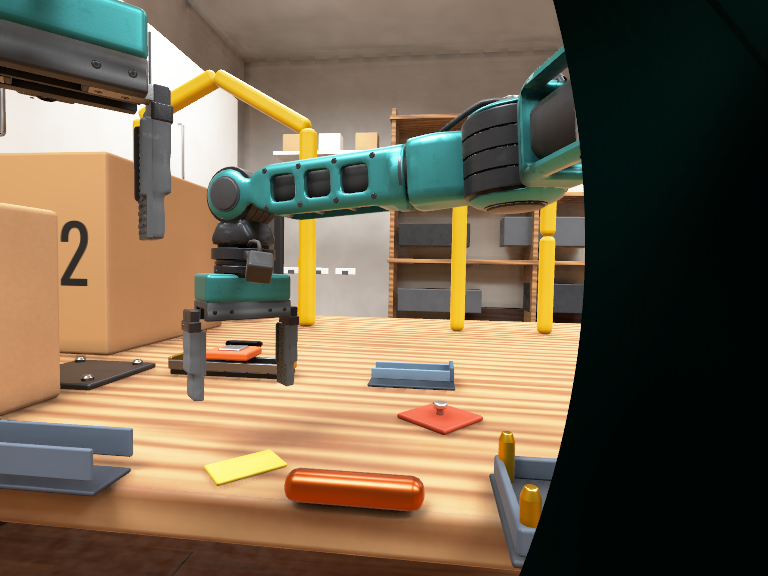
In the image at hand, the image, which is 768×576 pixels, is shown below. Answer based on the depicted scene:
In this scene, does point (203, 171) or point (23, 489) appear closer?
point (23, 489)

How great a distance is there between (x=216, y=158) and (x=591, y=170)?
11.599 ft

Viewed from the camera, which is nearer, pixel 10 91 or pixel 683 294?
pixel 683 294

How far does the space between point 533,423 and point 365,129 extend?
436.4 cm

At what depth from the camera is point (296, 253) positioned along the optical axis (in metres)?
4.688

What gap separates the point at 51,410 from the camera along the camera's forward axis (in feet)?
2.094

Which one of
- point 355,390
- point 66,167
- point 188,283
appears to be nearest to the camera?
point 355,390

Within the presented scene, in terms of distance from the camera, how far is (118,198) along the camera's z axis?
104.1cm

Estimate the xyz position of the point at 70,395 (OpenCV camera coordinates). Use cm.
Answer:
(-51.6, 17.7, 71.3)

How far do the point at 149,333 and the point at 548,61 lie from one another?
1.188m

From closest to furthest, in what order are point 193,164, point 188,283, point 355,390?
1. point 355,390
2. point 188,283
3. point 193,164

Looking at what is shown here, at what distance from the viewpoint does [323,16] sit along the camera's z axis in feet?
12.452

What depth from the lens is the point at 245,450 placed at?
20.10 inches

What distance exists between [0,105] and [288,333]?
5.694 feet

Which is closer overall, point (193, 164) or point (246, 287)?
point (246, 287)

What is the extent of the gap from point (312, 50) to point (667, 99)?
16.527 feet

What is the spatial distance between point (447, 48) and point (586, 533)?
16.234 ft

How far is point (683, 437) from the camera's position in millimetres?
27

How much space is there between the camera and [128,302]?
3.552 feet

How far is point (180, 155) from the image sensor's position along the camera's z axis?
2743 millimetres

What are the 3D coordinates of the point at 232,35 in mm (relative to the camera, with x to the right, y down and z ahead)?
(-1445, -2408, 4132)

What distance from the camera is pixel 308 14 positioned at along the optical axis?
3.769 m

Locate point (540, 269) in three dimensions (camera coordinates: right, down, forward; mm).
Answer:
(537, -63, 1487)
